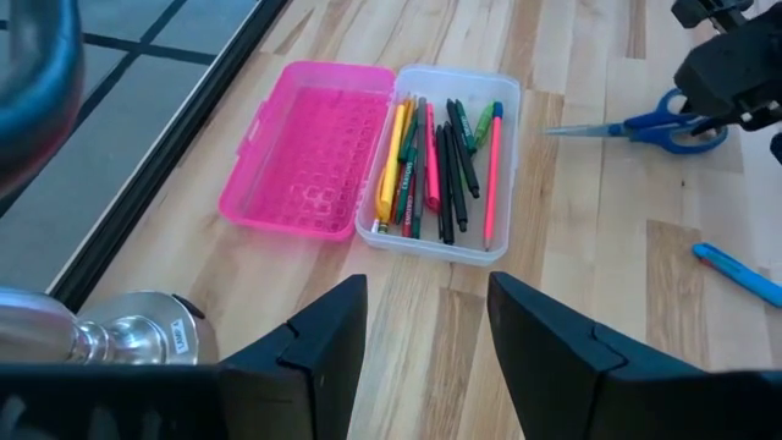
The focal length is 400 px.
(1) If the scissors were slid left in the camera's view with the gripper held still, would the two get closer?
(A) yes (B) no
Solution: (A) yes
(2) For someone facing the lens head-on, which arm, right or left, could reach the scissors without crossing their body?
(A) right (B) left
Solution: (B) left
